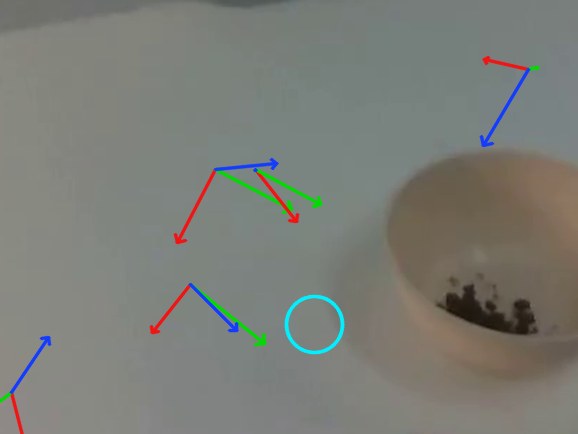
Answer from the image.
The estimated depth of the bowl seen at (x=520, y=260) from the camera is 53 centimetres.
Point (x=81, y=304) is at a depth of 51 centimetres.
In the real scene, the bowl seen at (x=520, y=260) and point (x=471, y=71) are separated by 22 centimetres, point to point.
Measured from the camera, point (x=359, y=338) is 49 centimetres away.
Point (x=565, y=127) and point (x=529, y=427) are 27 centimetres apart.
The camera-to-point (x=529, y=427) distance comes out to 45 centimetres.
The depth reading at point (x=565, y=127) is 64 centimetres.
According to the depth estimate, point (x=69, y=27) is 73 centimetres from the camera.
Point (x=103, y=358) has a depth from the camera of 48 centimetres.
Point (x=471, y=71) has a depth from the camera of 69 centimetres.
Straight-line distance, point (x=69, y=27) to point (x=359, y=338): 39 centimetres.
